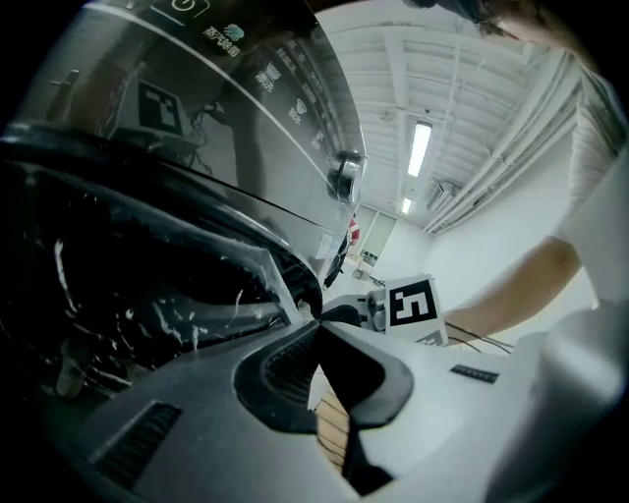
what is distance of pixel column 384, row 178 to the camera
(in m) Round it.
The camera is 3.36 m from pixel column 384, row 178.
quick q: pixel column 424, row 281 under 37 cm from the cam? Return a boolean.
true
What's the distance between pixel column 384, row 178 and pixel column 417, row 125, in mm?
2302 mm
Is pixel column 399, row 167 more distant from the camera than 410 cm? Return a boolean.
false
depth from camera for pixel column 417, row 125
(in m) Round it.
It's about 1.17 m away.
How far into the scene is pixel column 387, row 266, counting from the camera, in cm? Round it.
Approximately 461 cm.
